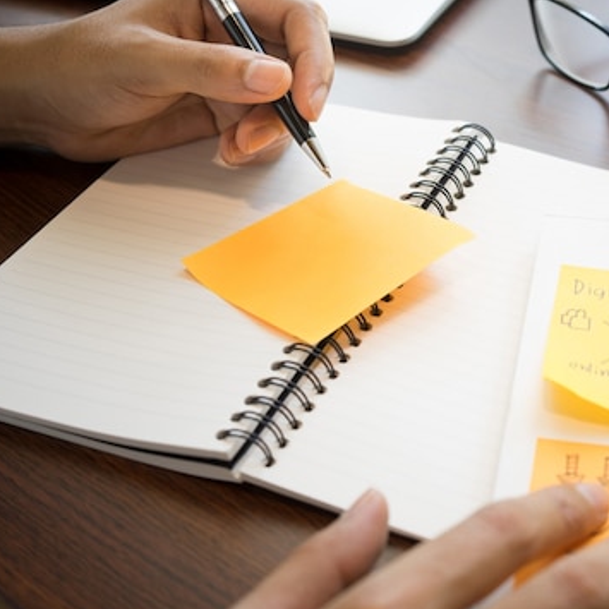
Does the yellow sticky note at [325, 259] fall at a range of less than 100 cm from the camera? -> yes
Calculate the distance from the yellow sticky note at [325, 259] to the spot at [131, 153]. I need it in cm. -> 10.2 cm
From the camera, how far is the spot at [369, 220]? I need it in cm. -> 48.5 cm
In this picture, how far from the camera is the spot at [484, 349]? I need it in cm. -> 44.8 cm
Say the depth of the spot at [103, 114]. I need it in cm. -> 50.8 cm
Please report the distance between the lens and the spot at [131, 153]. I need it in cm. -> 52.5 cm
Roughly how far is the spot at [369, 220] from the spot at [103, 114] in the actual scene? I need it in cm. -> 10.6 cm
